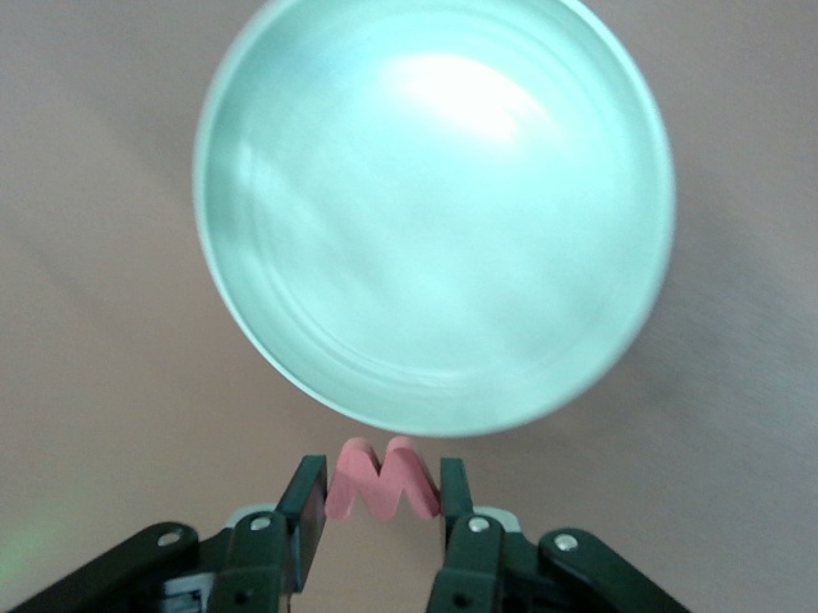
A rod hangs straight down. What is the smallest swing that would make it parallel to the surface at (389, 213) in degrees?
89 deg
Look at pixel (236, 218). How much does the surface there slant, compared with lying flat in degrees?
46 deg
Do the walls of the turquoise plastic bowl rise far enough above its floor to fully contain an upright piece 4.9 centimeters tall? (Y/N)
N
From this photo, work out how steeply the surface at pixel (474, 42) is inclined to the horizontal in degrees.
19 deg
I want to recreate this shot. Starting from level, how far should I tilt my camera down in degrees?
66 deg
